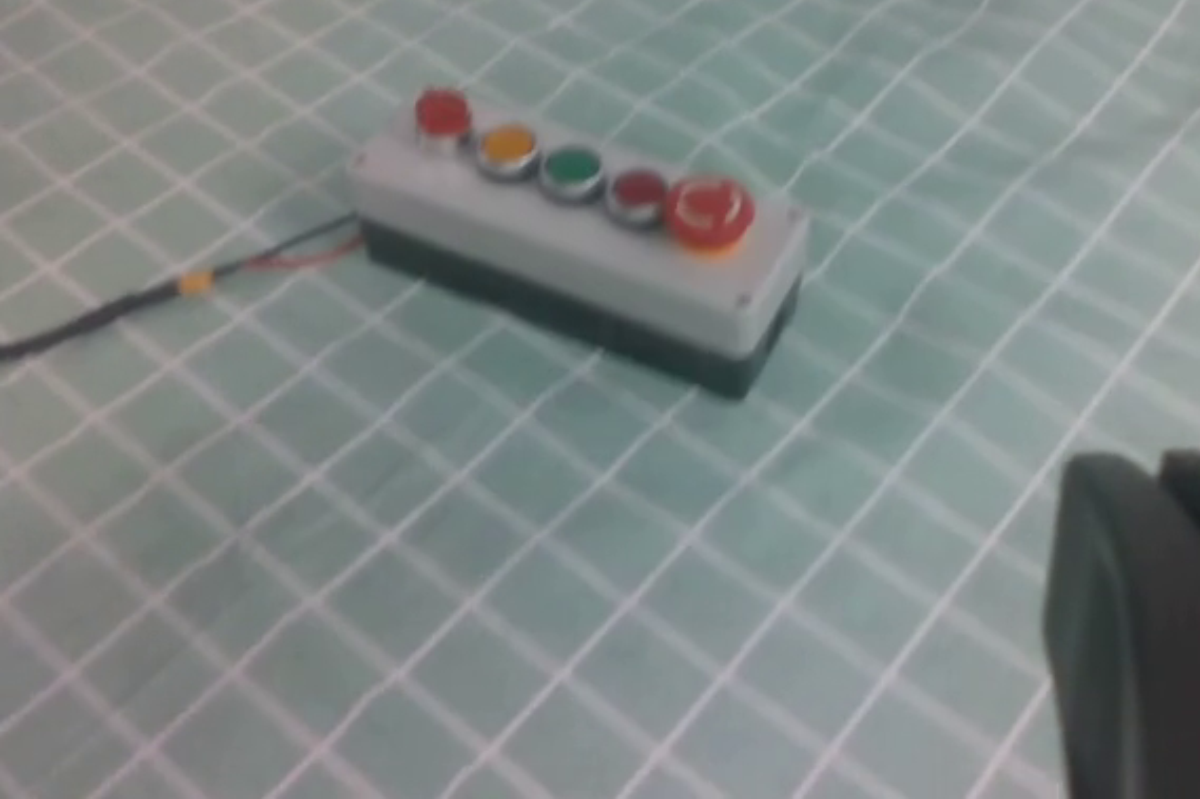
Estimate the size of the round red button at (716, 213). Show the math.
Real span ≈ 3.8 cm
Edge pixels: (665, 213), (753, 213)
Apparent span = 753 - 665 = 88 px
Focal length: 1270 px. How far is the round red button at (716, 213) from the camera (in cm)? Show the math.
Depth = focal length × real span / apparent span = 1270 × 3.8 / 88 = 54.8 cm
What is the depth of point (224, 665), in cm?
48.5
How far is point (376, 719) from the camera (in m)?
0.472
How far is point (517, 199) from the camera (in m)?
0.566
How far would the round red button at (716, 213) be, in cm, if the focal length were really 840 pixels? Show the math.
Depth = focal length × real span / apparent span = 840 × 3.8 / 88 = 36.3 cm
